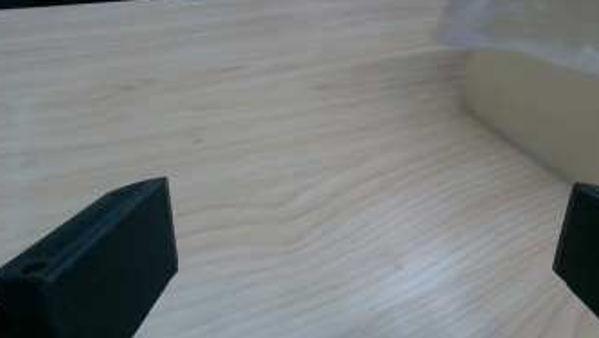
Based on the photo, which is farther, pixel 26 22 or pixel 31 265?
pixel 26 22

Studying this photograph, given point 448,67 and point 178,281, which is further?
point 448,67

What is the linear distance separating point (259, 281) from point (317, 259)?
0.027 meters

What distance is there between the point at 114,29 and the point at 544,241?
393mm

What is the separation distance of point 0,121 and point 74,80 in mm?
61

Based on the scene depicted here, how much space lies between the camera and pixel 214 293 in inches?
6.46

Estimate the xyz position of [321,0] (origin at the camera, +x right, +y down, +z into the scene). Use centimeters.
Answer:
(2.6, -19.8, 46.5)

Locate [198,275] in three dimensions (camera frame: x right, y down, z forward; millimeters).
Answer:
(-43, 46, 171)

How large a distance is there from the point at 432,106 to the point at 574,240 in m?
0.213

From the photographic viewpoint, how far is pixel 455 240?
185 millimetres

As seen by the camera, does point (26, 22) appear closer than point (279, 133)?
No

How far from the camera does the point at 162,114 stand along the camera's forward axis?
0.885 ft

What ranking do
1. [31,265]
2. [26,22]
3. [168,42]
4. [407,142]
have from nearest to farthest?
[31,265] → [407,142] → [168,42] → [26,22]

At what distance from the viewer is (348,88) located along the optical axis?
300mm

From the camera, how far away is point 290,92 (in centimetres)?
29.5

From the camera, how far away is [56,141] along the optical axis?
246 mm

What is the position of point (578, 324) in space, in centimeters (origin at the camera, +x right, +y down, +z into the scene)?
(11.5, 6.4, 15.0)

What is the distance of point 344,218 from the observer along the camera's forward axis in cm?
19.6

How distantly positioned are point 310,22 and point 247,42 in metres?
0.081

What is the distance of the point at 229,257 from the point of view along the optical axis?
0.584ft

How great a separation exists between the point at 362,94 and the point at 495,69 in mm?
95

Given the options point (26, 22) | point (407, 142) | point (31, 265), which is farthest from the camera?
point (26, 22)

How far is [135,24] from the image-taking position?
0.396 m
